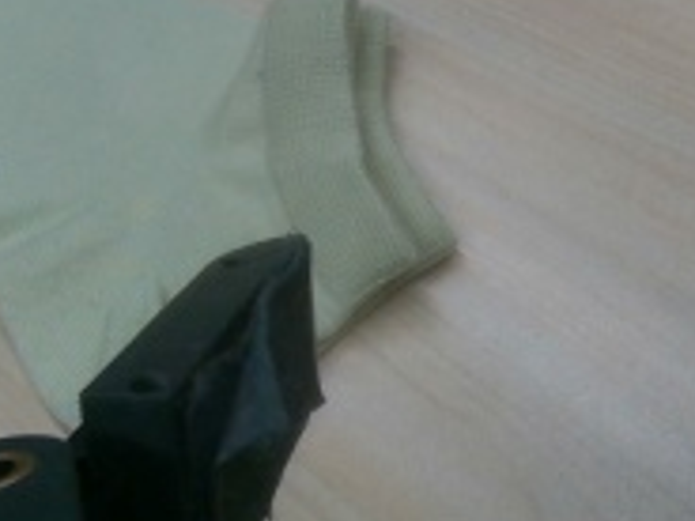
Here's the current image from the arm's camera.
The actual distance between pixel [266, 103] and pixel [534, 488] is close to 0.10 m.
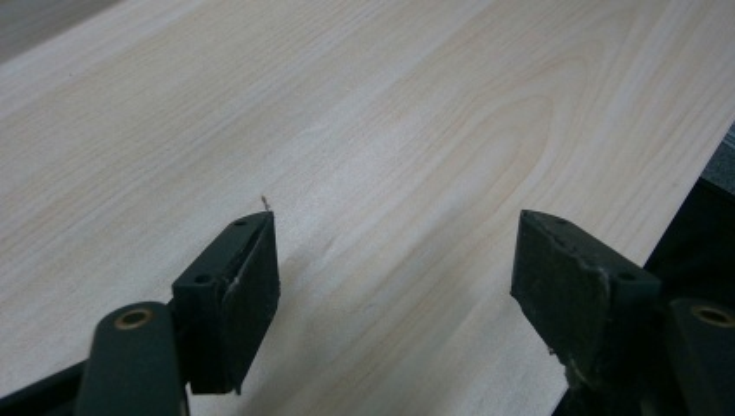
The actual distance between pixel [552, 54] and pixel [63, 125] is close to 0.19 m.
